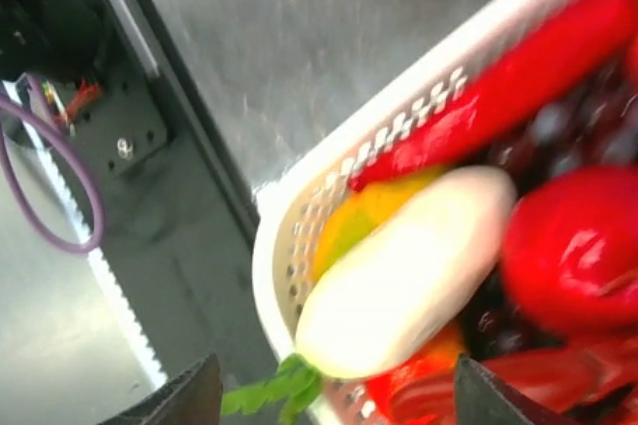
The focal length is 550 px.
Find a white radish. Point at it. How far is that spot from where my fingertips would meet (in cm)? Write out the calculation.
Where the fingertips would meet: pixel (336, 371), depth ≈ 14.9 cm
White radish: pixel (404, 282), depth ≈ 24.3 cm
Ahead = object depth − fingertip depth = 24.3 − 14.9 = 9.4 cm
Right of the fingertips ≈ 2.9 cm
Down from the fingertips ≈ -2.6 cm
Total distance = √(ahead² + right² + down²) = √(9.4² + 2.9² + (-2.6)²) = 10.2 cm
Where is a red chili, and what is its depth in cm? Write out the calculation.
Pixel: (581, 37)
Edges: (482, 74), (519, 122)
Apparent span = √((519 − 482)² + (122 − 74)²) = 61 px
Real span ≈ 2.8 cm
Distance = focal length × real span / apparent span = 550 × 2.8 / 61 = 25.2 cm
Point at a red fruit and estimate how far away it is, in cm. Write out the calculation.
Pixel: (600, 222)
Edges: (570, 172), (630, 323)
Apparent span = √((630 − 570)² + (323 − 172)²) = 162 px
Real span ≈ 6.6 cm
Distance = focal length × real span / apparent span = 550 × 6.6 / 162 = 22.4 cm
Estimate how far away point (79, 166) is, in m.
0.337
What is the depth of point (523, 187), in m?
0.269
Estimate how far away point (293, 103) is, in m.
0.366
